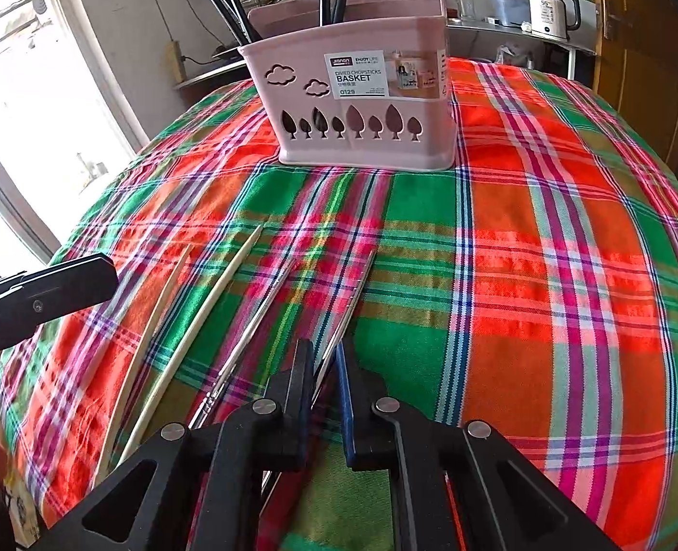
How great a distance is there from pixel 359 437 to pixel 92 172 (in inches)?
167.53

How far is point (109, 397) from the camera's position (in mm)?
129

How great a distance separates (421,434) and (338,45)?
7.79 inches

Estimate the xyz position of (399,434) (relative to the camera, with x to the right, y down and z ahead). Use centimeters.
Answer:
(1.6, 4.1, 6.7)

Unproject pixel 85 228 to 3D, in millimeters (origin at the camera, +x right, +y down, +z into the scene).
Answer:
(-324, -61, 273)

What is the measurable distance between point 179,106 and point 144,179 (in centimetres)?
122.1

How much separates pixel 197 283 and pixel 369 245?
0.353ft

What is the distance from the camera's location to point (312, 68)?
161mm

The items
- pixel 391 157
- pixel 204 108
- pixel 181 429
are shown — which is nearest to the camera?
pixel 181 429

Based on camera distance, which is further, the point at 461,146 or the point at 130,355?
the point at 461,146

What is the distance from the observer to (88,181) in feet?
8.640

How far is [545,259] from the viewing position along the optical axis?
13.1cm

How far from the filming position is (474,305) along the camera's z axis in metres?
0.128

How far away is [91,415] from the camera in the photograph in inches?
4.78

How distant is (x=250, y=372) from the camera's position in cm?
13.0

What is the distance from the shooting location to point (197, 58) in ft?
3.631

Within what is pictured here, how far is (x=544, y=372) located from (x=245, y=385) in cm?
13.5

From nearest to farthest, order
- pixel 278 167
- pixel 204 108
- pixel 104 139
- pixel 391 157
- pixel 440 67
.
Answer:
pixel 440 67
pixel 391 157
pixel 278 167
pixel 204 108
pixel 104 139

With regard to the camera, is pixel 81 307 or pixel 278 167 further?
pixel 278 167

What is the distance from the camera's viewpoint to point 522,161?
17.9 centimetres

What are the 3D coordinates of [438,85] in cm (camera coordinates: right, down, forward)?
(6.3, -11.6, 14.7)

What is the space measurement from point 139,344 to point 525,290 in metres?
0.218

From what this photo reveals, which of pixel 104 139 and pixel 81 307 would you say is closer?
pixel 81 307
